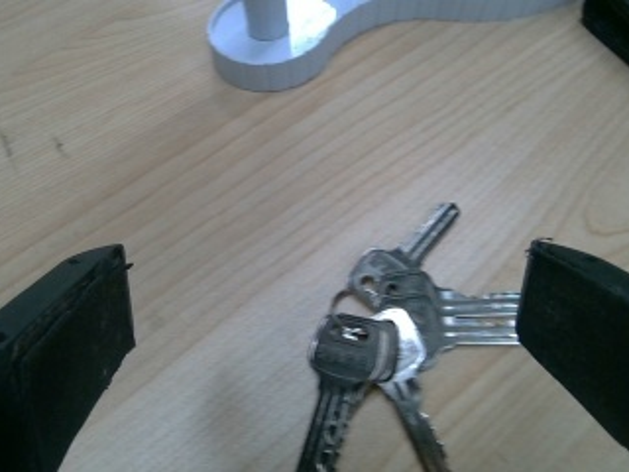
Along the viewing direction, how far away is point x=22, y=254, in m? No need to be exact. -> roughly 0.16 m
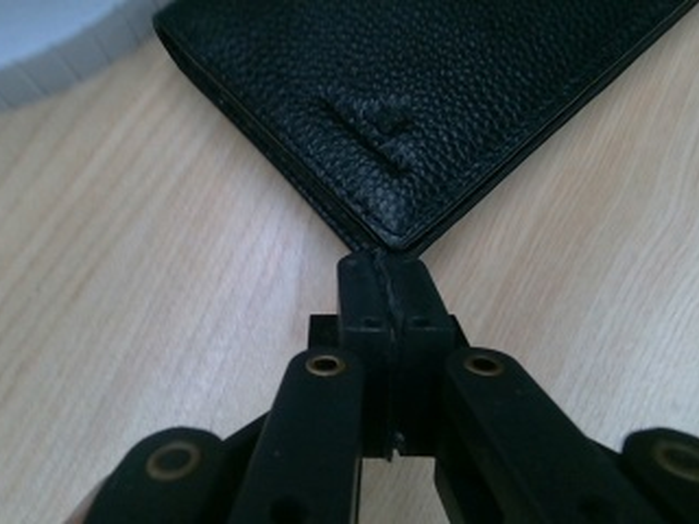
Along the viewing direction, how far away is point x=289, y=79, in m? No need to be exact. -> roughly 0.12 m
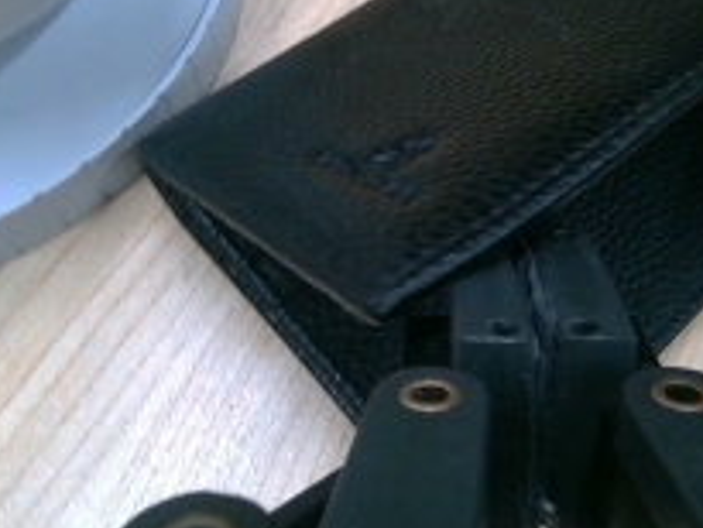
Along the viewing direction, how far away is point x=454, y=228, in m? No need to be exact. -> roughly 0.09 m
